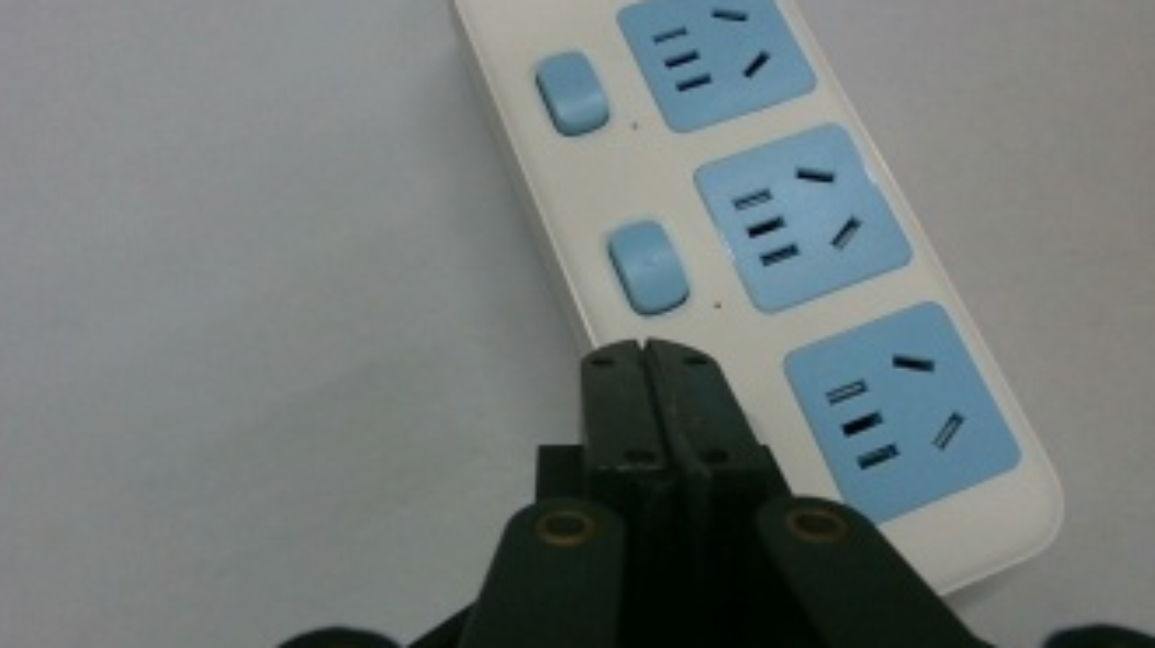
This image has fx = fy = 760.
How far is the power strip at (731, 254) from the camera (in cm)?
15.4
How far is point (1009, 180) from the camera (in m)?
0.186
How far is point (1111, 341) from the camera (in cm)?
17.4
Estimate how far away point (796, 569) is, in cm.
6.6
